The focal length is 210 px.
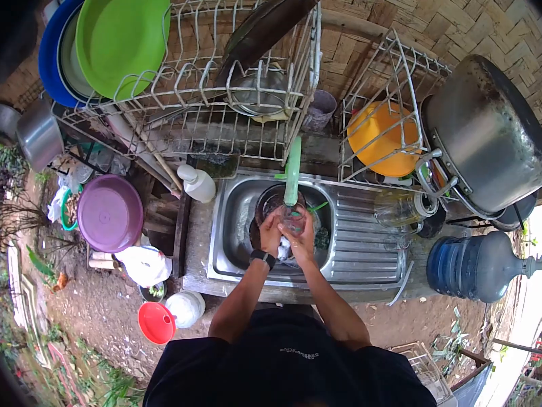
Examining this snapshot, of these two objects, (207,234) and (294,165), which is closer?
(294,165)

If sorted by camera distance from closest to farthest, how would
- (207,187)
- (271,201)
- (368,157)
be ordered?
1. (368,157)
2. (207,187)
3. (271,201)

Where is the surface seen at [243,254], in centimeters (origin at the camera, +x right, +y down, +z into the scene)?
(-10.8, 19.4, 78.5)

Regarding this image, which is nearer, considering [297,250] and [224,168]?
[297,250]

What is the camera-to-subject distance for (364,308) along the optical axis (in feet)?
4.709

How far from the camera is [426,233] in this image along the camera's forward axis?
0.676 meters

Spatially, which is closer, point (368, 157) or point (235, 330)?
point (235, 330)

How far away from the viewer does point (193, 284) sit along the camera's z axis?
666 mm

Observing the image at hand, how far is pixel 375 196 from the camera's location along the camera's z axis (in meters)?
0.738

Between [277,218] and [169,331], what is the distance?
3.544 feet

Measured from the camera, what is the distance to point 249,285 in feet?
1.451

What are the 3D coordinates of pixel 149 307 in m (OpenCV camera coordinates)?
(-0.716, 0.588, 0.950)

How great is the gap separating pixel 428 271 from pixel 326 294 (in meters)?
0.581

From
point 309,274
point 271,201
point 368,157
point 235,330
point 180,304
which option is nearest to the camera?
point 235,330

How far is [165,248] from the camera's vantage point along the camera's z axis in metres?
1.277

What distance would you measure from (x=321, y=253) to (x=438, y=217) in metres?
0.528

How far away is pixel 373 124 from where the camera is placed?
0.390 m

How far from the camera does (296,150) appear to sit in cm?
42.6

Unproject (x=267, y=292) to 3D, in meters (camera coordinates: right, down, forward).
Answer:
(-0.014, 0.299, 0.662)

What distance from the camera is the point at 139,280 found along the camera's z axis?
3.525 ft

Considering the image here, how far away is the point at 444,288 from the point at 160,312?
4.759 feet

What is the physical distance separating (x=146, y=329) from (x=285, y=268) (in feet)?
3.045

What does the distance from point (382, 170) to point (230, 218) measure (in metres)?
0.548
